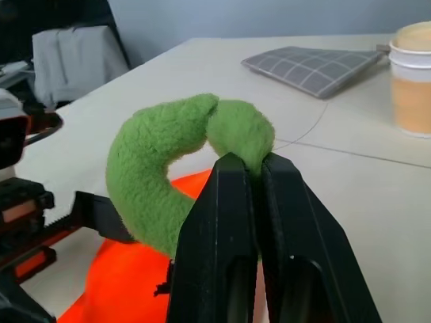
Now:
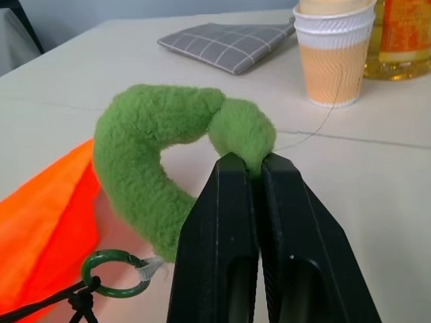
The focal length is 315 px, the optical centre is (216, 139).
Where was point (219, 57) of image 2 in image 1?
[304, 80]
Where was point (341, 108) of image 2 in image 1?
out of view
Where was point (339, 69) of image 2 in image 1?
out of view
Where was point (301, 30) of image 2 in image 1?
[396, 63]
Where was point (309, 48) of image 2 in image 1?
[403, 80]
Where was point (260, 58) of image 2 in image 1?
[345, 83]
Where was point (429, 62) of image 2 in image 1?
out of view
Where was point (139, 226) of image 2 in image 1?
on the gripper
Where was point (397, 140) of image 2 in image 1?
out of view
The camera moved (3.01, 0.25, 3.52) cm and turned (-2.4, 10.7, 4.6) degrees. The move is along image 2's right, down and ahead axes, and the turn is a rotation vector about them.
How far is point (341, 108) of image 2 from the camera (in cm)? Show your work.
Same point in image 1: out of view, so can't triangulate
Depth: about 30.5 cm
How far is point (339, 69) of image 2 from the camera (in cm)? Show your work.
Same point in image 1: out of view, so can't triangulate
Depth: about 29.6 cm
